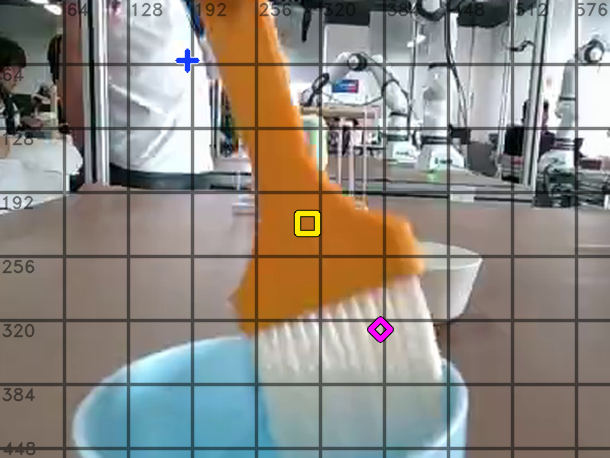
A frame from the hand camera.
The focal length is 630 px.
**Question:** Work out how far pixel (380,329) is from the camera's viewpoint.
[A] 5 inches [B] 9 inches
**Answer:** A

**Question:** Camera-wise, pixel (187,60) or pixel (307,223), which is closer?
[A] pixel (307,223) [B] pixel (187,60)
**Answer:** A

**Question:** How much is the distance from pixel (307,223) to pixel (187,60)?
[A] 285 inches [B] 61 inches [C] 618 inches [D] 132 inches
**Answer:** B

